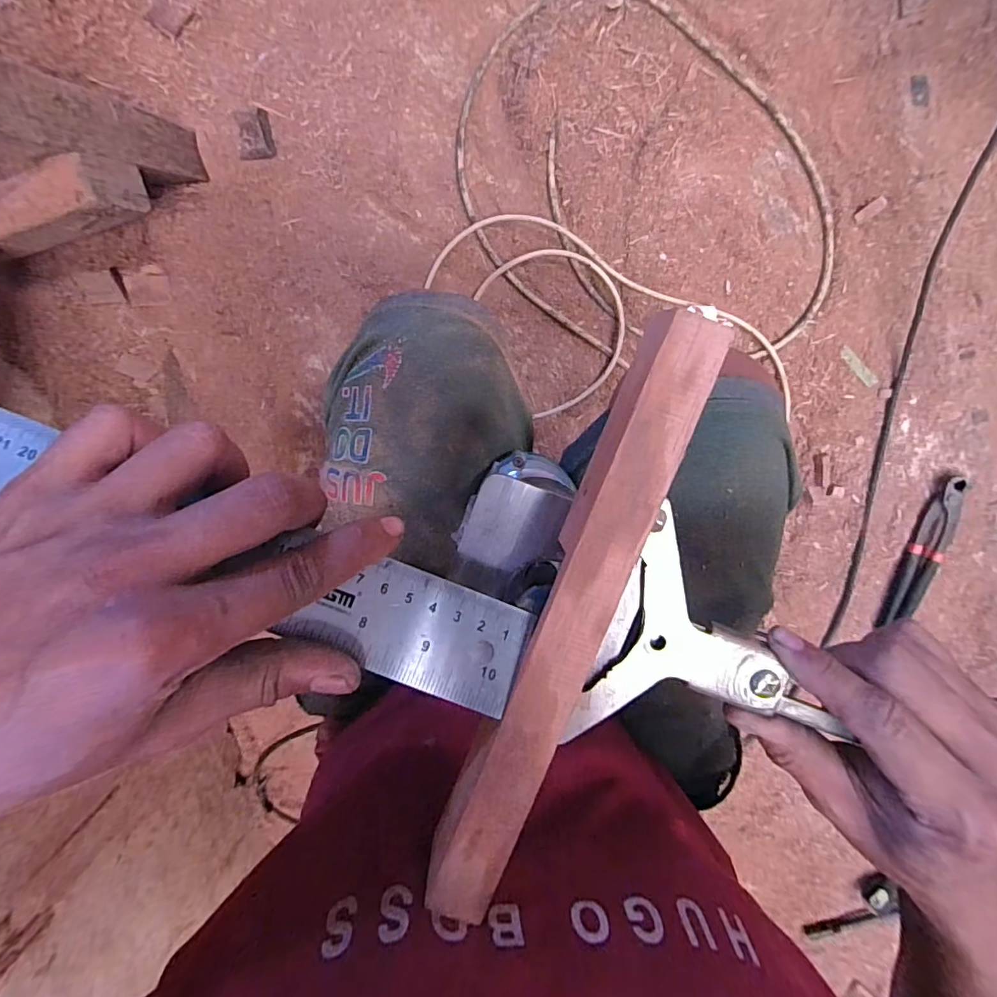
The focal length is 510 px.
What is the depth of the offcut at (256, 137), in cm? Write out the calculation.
Endpoints: (252, 106), (259, 160)
True size ≈ 6.7 cm
Apparent size = sqrt((259 - 252)^2 + (160 - 106)^2) = 54 px
Depth = focal length * true size / apparent size = 510 * 6.7 / 54 = 63.3 cm
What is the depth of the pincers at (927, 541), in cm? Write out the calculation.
Endpoints: (959, 474), (892, 623)
True size ≈ 20.3 cm
Apparent size = sqrt((959 - 892)^2 + (623 - 474)^2) = 163 px
Depth = focal length * true size / apparent size = 510 * 20.3 / 163 = 63.5 cm
